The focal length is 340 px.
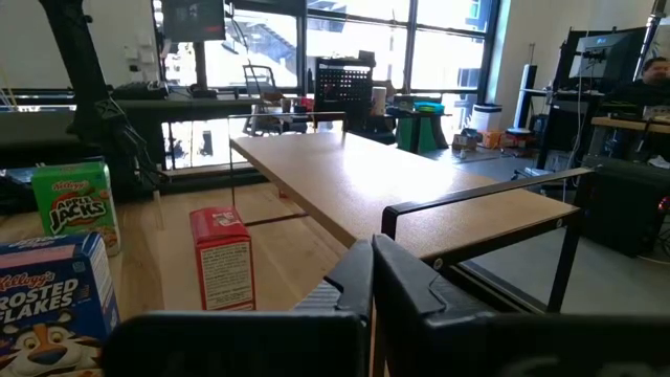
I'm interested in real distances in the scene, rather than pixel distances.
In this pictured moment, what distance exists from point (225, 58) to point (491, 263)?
3.260 m

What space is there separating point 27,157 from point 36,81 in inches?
106.21

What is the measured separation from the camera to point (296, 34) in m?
3.925

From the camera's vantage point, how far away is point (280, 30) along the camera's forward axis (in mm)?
3844

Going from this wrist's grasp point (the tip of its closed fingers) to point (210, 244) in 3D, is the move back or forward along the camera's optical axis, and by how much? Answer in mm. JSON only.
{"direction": "forward", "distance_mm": 153}

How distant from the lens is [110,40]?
2.871 m

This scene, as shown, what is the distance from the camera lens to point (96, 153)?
66.1cm

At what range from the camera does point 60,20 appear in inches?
20.41

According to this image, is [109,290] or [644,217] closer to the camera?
[109,290]

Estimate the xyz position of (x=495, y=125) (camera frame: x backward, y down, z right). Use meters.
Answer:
(-4.997, -0.947, 2.285)

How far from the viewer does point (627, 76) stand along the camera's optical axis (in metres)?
2.694

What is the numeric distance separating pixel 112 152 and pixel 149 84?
1.881ft

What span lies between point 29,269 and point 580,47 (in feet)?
12.436

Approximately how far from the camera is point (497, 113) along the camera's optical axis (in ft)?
16.308

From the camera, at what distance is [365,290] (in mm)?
68

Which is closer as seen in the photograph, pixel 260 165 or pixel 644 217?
pixel 260 165

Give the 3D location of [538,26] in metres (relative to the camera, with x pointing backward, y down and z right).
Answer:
(-4.446, -2.151, 2.613)

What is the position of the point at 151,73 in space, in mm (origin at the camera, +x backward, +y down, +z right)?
(-3077, -1055, -1738)

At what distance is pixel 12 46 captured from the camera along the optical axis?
263.5 cm

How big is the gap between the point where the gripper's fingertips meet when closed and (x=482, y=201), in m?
0.203

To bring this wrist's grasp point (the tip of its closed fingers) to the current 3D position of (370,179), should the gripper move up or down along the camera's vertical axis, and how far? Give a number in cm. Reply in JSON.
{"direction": "up", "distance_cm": 2.8}

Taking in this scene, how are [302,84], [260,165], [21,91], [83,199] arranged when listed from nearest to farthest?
[260,165] → [83,199] → [21,91] → [302,84]

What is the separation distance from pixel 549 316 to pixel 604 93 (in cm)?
360.1

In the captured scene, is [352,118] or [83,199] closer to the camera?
[83,199]

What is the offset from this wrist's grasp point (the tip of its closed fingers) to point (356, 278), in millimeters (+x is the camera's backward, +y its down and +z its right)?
(36, 1, -7)

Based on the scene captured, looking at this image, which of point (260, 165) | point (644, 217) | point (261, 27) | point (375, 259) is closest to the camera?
point (375, 259)

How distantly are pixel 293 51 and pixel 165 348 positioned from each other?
428.7 cm
